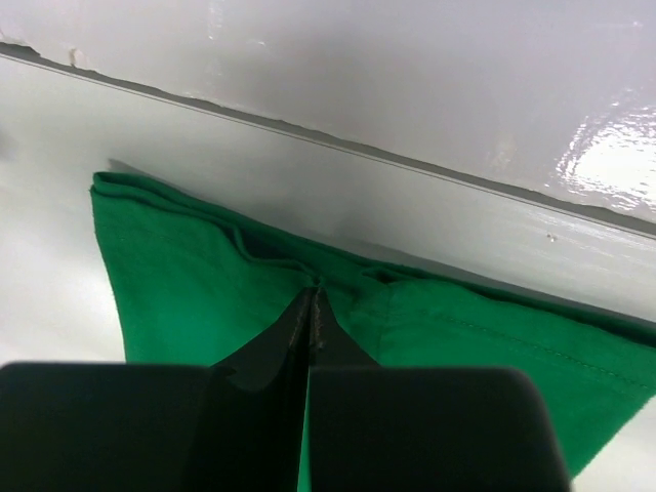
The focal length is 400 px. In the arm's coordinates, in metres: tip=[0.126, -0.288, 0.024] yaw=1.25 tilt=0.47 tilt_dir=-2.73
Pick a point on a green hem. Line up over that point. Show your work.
Green hem: pixel (185, 278)
Spot straight below the gripper: (318, 283)
Offset right in the image ≈ -0.062 m
Offset up in the image ≈ -0.011 m
Image right, in the arm's axes = (cos(yaw), sin(yaw)) = (cos(1.25), sin(1.25)) = (0.315, 0.949)
Image up, in the arm's axes = (-sin(yaw), cos(yaw)) = (-0.949, 0.315)
Move = offset right × image right + offset up × image up = -0.062 × (0.315, 0.949) + (-0.011) × (-0.949, 0.315) = (-0.009, -0.062) m
Goal = tip + move = (0.126, -0.288) + (-0.009, -0.062) = (0.117, -0.350) m
Distance to move = √((-0.009)² + (-0.062)²) = 0.063 m
Already lined up (within 0.02 m)? 0.063 ≥ 0.02, so no
